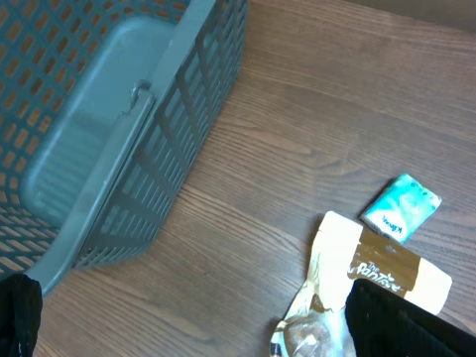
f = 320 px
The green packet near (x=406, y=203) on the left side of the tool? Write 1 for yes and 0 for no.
0
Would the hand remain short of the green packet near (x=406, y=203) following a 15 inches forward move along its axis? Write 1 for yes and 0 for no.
0
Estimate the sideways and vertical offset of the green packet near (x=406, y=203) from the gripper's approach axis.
10.1 inches right, 4.7 inches down
